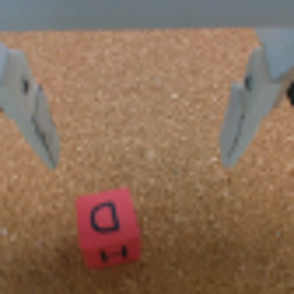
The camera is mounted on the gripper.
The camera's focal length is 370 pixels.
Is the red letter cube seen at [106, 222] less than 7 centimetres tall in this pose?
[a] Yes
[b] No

[a] Yes

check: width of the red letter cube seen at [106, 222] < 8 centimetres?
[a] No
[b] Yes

[b] Yes

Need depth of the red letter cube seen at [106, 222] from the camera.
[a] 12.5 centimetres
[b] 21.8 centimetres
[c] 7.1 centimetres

[b] 21.8 centimetres

